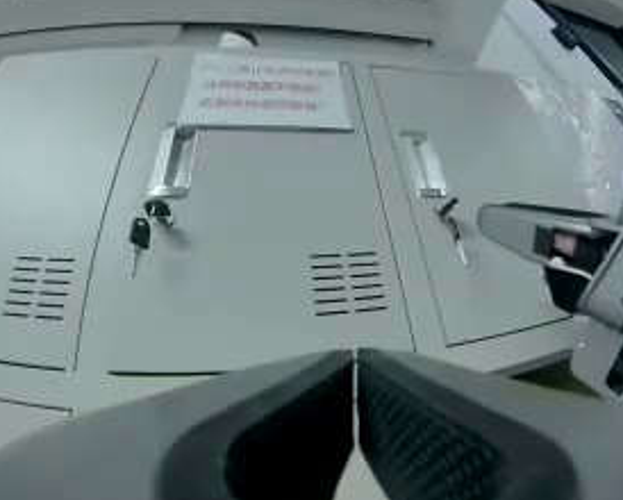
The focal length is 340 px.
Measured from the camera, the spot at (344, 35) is 1.313 metres away.
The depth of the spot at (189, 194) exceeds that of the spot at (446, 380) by 0.261 metres.
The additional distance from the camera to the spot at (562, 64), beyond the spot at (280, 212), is 1.113 metres.
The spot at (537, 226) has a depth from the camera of 0.197 metres.
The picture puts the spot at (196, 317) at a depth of 0.298 metres.
